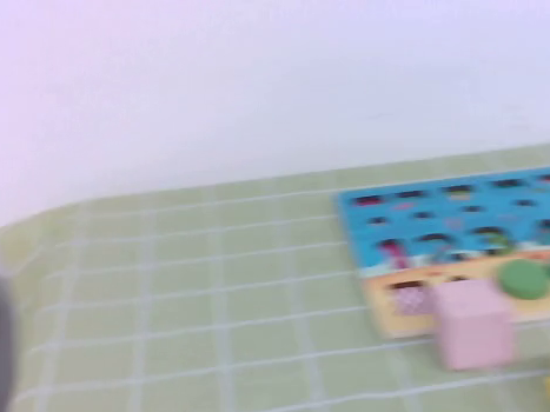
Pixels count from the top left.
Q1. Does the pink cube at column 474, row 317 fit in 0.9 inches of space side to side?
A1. No

